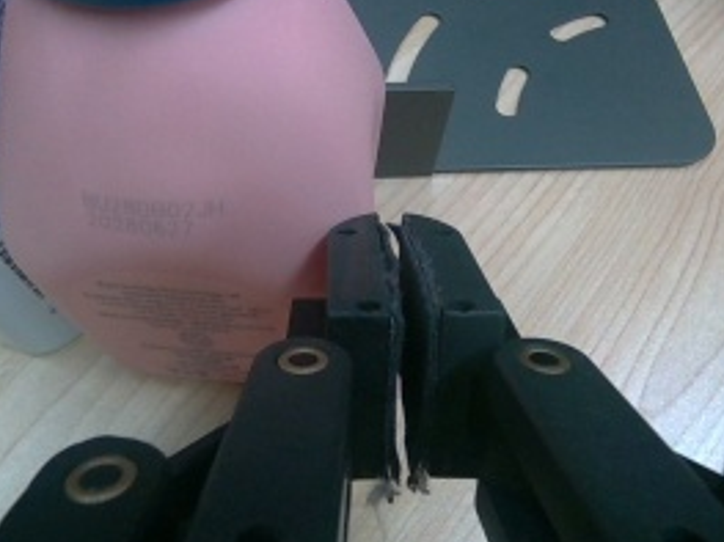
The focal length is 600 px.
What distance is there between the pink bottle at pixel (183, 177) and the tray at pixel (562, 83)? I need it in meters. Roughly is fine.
0.18
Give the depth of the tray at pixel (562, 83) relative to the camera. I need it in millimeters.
218
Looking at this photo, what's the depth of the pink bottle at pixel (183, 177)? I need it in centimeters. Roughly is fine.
8
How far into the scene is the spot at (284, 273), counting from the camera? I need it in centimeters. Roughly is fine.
10
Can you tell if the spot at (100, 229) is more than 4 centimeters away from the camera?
yes
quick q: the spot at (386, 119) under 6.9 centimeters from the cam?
no
